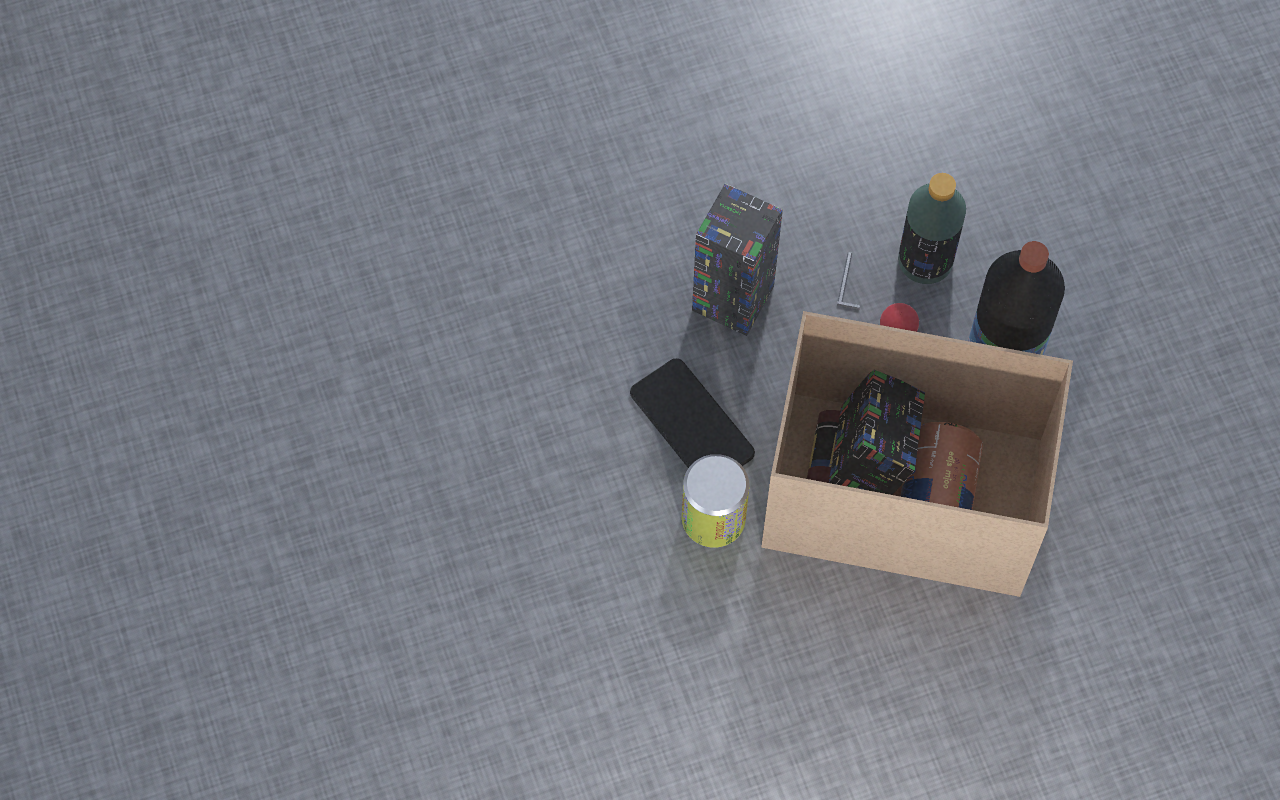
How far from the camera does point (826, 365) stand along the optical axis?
10.080ft

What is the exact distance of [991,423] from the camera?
3.126 meters

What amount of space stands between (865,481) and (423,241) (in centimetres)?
63.3

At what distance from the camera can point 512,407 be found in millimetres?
3157

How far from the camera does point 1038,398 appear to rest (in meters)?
3.039

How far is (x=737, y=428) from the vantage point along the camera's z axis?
314.0 cm

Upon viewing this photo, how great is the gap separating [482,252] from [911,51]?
1.965 ft

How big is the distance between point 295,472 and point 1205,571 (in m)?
1.055

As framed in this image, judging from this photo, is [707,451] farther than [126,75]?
No

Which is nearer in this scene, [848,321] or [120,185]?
[848,321]

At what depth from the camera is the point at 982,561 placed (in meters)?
2.990

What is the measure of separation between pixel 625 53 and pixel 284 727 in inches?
37.41

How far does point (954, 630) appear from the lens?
3.049m

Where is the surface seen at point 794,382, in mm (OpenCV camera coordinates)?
(173, -20, 3013)

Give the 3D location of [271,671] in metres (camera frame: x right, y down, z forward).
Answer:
(-0.415, 0.306, 3.026)

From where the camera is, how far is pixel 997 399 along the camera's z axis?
10.050 feet

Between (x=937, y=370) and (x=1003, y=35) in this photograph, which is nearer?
(x=937, y=370)
